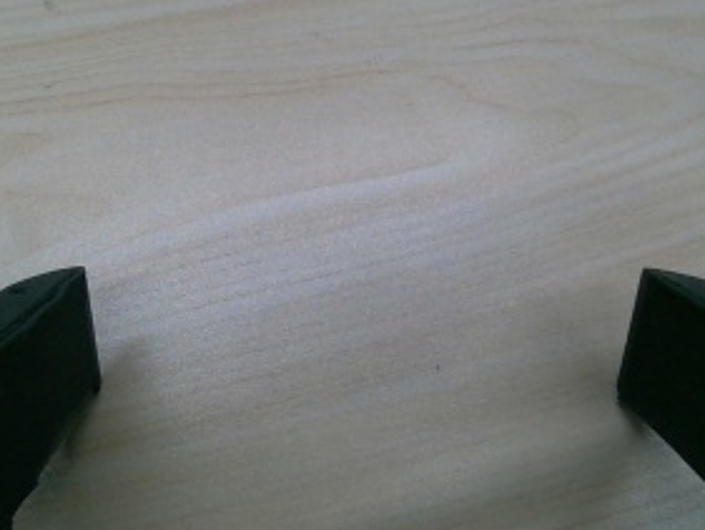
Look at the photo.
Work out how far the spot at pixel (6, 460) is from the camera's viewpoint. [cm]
About 6.1 cm

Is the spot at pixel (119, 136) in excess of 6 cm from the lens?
Yes

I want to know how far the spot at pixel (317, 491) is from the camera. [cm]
About 9.3 cm

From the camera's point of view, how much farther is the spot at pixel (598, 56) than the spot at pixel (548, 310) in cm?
About 2.9 cm

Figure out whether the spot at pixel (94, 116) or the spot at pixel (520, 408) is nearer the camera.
The spot at pixel (520, 408)

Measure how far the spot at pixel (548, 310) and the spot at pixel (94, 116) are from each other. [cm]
About 10.8 cm

